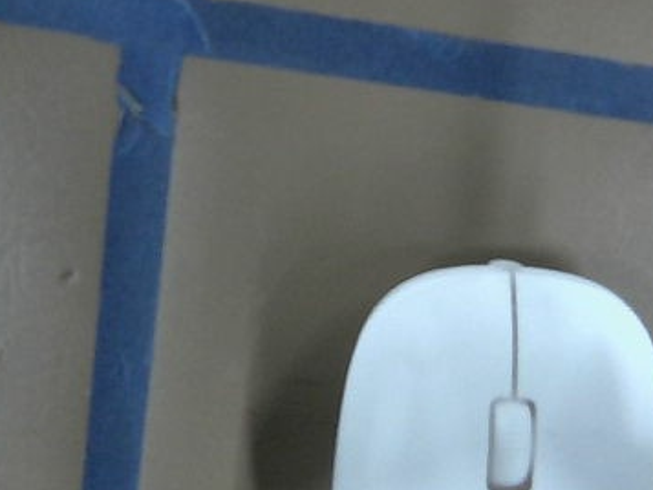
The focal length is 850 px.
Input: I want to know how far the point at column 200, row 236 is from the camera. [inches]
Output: 5.9 inches
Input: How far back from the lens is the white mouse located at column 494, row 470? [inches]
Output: 5.5 inches
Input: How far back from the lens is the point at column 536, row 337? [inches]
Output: 5.5 inches
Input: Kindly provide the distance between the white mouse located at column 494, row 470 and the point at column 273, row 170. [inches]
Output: 2.5 inches
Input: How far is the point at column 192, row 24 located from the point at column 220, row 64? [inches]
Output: 0.3 inches
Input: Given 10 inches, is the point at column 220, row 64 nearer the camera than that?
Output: yes
